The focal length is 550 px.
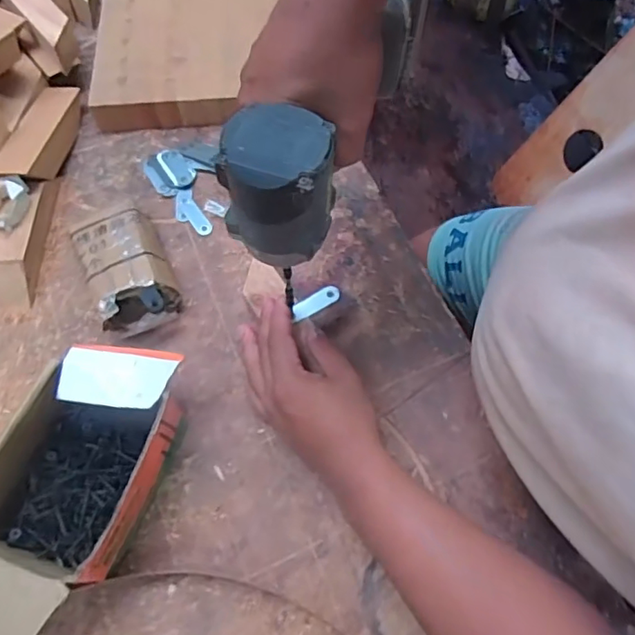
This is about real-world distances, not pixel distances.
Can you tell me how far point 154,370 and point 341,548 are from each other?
0.200 metres

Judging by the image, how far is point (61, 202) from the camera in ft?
1.920

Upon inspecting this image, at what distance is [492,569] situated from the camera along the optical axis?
0.359m

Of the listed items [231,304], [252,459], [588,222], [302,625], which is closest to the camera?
[588,222]

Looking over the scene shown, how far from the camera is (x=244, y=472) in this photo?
1.546 feet

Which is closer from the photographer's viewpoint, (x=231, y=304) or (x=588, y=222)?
(x=588, y=222)

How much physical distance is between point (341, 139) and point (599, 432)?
19.9 cm

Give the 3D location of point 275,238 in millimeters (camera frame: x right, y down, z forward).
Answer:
(-24, -47, 313)

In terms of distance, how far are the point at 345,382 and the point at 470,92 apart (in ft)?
5.199

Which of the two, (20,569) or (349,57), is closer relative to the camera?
(349,57)

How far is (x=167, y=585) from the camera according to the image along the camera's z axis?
43.9 centimetres

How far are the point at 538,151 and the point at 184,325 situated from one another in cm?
123.8

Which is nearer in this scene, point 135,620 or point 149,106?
point 135,620

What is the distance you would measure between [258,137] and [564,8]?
2376mm

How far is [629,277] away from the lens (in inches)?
9.36

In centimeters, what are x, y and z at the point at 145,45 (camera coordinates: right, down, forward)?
(-20.3, -32.1, 61.8)

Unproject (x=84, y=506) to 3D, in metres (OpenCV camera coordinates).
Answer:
(-0.171, 0.136, 0.432)

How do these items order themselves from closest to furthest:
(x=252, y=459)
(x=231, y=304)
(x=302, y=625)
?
(x=302, y=625) → (x=252, y=459) → (x=231, y=304)

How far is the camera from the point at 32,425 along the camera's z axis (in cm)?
42.8

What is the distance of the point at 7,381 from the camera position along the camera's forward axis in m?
0.504

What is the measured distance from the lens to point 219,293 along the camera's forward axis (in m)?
0.537

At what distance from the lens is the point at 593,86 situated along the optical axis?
121.7 cm

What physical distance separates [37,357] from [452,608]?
0.397 metres
